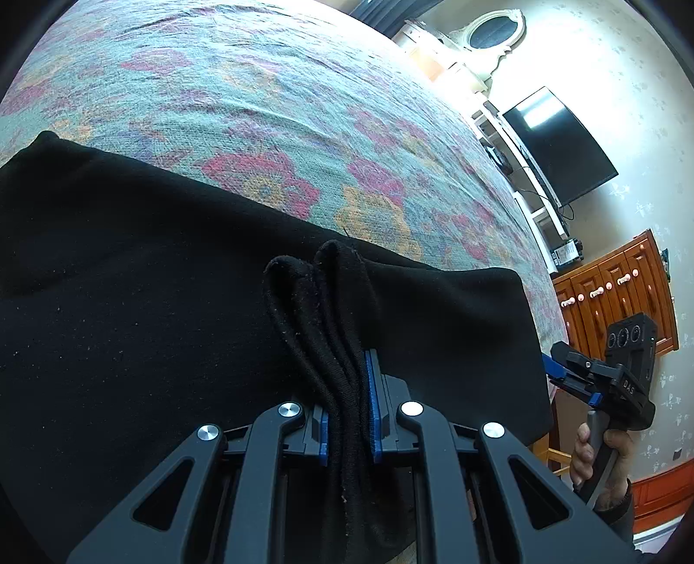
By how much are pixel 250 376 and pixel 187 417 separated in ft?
0.101

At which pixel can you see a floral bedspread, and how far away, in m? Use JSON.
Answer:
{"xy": [304, 130], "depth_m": 0.187}

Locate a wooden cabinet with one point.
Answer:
(608,295)

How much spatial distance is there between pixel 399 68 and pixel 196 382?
33.82 inches

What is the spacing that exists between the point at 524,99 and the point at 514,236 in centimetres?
179.1

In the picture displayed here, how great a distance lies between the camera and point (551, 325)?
423 millimetres

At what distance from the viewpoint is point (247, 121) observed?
0.514 ft

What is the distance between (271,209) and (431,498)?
128 mm

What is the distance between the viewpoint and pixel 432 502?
39 millimetres

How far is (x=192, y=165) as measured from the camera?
0.394 feet

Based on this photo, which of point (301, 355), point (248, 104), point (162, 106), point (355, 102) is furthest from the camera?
point (355, 102)

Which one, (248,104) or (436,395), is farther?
(248,104)

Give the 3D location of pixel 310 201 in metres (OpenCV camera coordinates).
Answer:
(-0.022, -0.050, 0.160)

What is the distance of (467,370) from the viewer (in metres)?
0.148

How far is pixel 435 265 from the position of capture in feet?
0.703

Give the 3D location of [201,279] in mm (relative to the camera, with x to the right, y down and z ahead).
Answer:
(-59, -2, 97)

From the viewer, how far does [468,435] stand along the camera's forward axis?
2.61 inches

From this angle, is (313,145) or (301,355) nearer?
(301,355)

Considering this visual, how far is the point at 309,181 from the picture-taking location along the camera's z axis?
16.7 centimetres

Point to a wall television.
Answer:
(561, 147)
